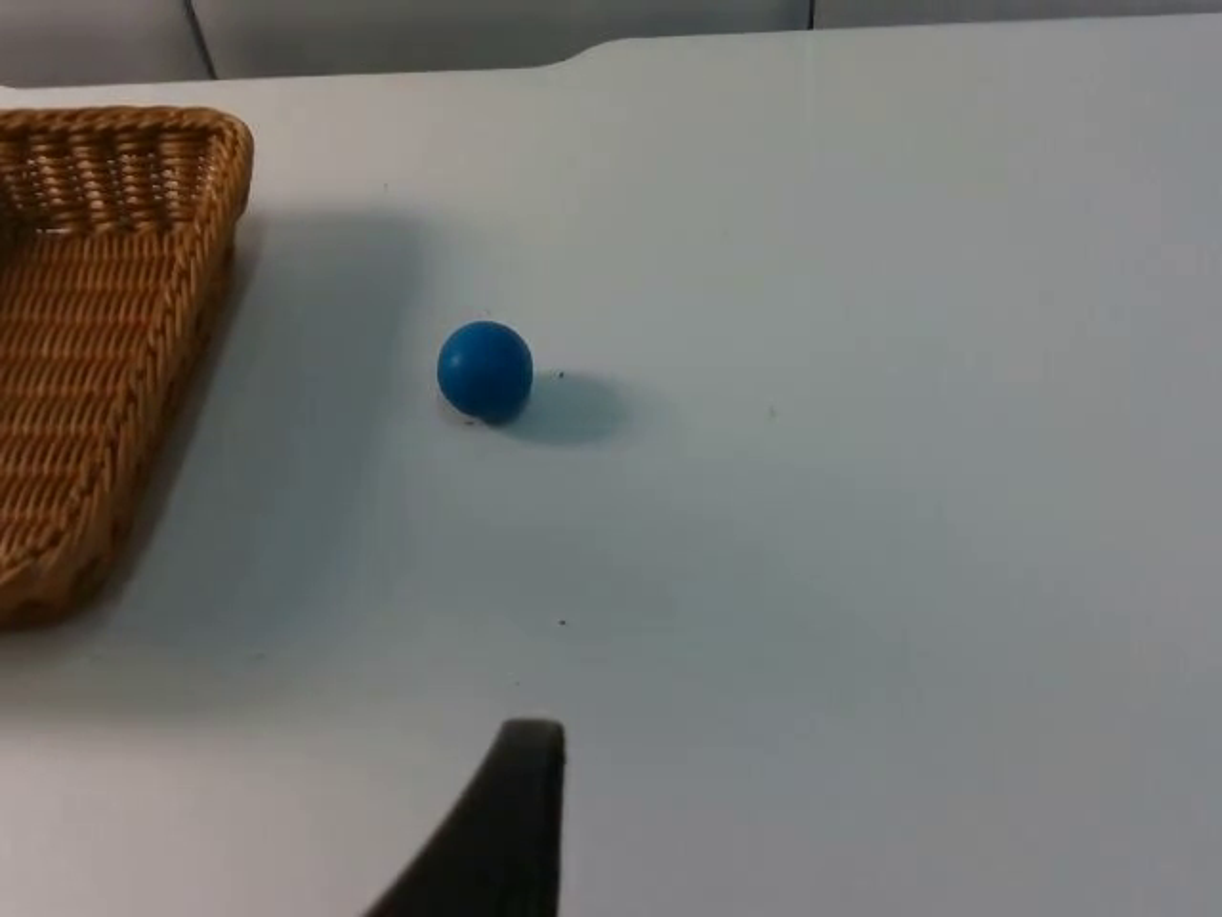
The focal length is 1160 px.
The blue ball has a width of 41 mm.
